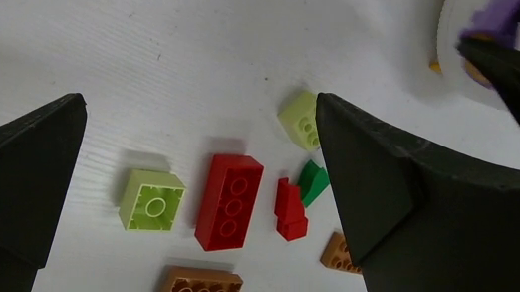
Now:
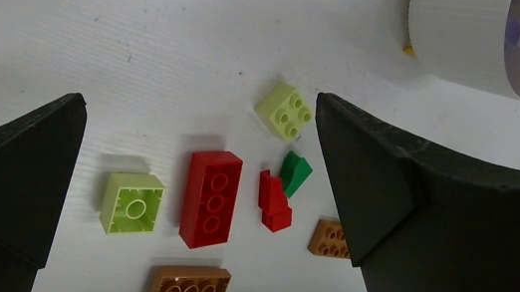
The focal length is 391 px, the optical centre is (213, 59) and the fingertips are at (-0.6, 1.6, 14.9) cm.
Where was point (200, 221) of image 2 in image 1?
[217, 225]
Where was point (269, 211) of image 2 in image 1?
[285, 220]
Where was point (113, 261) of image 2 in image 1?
[128, 258]
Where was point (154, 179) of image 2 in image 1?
[175, 179]
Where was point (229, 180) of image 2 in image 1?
[249, 185]
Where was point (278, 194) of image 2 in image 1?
[295, 203]
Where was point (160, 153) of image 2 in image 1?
[182, 154]
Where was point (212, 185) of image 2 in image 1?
[231, 189]
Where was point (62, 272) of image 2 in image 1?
[79, 265]
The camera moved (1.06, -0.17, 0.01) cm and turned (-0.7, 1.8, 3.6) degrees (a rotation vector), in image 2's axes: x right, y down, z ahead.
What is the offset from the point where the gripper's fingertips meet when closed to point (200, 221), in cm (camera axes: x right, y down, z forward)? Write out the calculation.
In image 1: (217, 225)
Lens distortion: small
Corrected for the turn = (217, 225) rotated by (0.7, -1.8, -3.6) degrees = (215, 219)
Shift in x = 215 - 200 = 15 px
Pixels from centre = 215 - 213 = 2 px
Depth = (focal length × move right - pixels from centre × move ahead) / shift = (391 × 1.06 - 2 × 0.01) / 15 = (414.46 - 0.02) / 15 = 414.44 / 15 = 27.6 cm
Right of the camera = (x - centre x) × depth / focal length = (200 - 213) × 27.6 / 391 = -0.9 cm
Down from the camera = (y - centre y) × depth / focal length = (221 - 59) × 27.6 / 391 = 11.4 cm
Offset = (right, down, depth) - fingertips = (-0.9, 11.4, 27.6) - (-0.6, 1.6, 14.9) = (-0.3, 9.8, 12.7) cm
Between the fingers? no
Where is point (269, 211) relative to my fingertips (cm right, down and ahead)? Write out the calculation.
In image 1: (285, 220)
Lens distortion: small
Corrected for the turn = (285, 220) rotated by (0.7, -1.8, -3.6) degrees = (282, 209)
Shift in x = 282 - 269 = 13 px
Pixels from centre = 282 - 213 = 69 px
Depth = (focal length × move right - pixels from centre × move ahead) / shift = (391 × 1.06 - 69 × 0.01) / 13 = (414.46 - 0.69) / 13 = 413.77 / 13 = 31.8 cm
Right of the camera = (x - centre x) × depth / focal length = (269 - 213) × 31.8 / 391 = 4.6 cm
Down from the camera = (y - centre y) × depth / focal length = (211 - 59) × 31.8 / 391 = 12.4 cm
Offset = (right, down, depth) - fingertips = (4.6, 12.4, 31.8) - (-0.6, 1.6, 14.9) = (5.2, 10.8, 16.9) cm
Between the fingers? no
